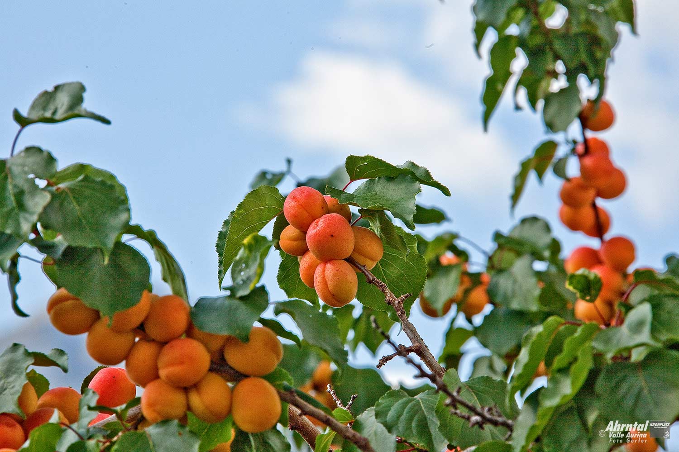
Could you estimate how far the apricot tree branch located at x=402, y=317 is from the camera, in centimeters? 83.9 cm.
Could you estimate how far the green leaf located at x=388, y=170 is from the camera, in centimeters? 84.3 cm.
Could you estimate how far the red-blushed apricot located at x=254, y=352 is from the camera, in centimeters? 72.4 cm.
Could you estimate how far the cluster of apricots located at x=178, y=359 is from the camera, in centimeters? 70.7 cm.
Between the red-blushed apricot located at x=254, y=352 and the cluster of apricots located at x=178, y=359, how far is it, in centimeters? 5.3 cm.
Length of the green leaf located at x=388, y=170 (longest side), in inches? 3.4 in.
